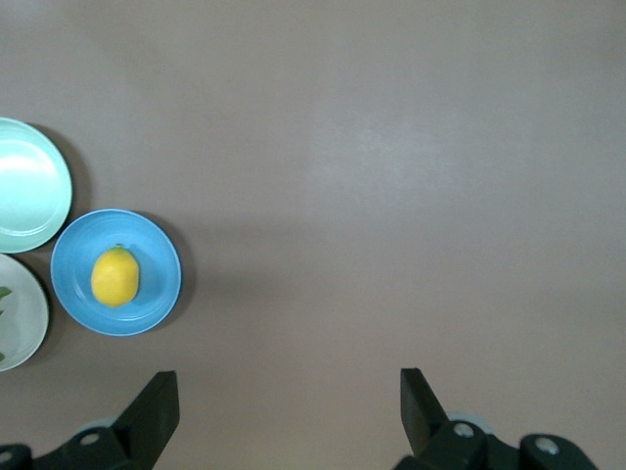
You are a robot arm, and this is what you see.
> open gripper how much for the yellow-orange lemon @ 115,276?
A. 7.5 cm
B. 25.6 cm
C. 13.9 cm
A. 7.5 cm
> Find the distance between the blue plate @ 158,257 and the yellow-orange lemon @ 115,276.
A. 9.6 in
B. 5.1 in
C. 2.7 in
C. 2.7 in
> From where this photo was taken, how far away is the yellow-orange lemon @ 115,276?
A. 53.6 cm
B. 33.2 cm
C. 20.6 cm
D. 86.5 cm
A. 53.6 cm
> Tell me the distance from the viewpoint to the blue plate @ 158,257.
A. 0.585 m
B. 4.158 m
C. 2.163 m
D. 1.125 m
A. 0.585 m
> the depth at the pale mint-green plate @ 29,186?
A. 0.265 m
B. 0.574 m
B. 0.574 m
